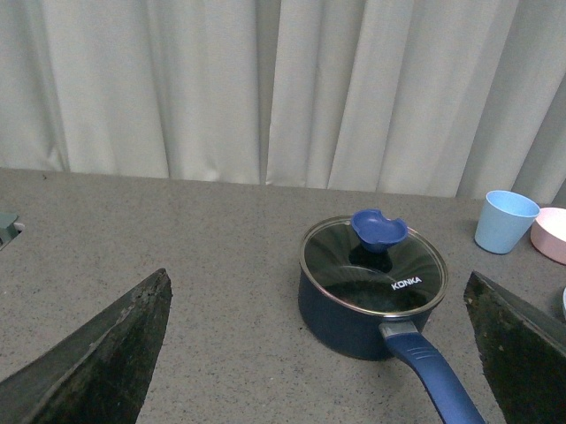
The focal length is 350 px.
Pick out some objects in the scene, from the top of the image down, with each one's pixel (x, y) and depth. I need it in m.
- white curtain: [449, 98], 0.612 m
- light blue cup: [505, 217], 0.538 m
- white bowl: [548, 230], 0.612 m
- dark blue cooking pot: [377, 318], 0.343 m

